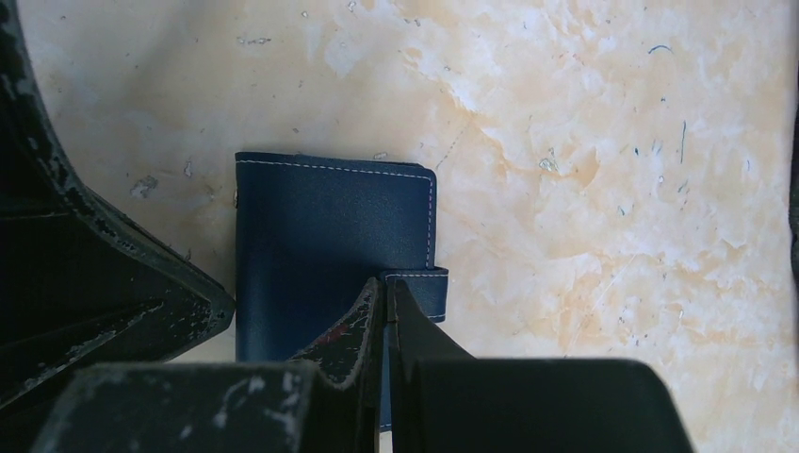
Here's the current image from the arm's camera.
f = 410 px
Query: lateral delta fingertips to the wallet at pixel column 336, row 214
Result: left by 0.7 inches
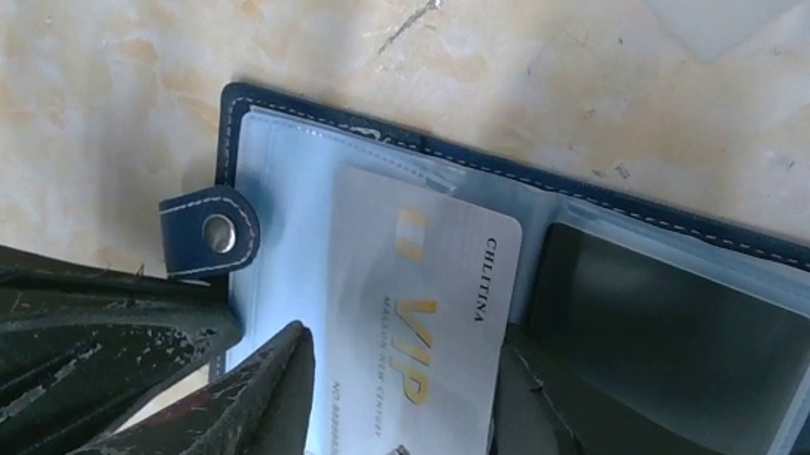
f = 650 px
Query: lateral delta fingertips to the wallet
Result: right by 2.5 inches
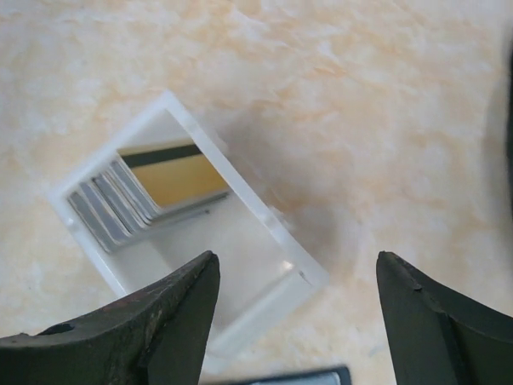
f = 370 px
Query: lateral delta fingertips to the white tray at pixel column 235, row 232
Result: left by 2.4 inches
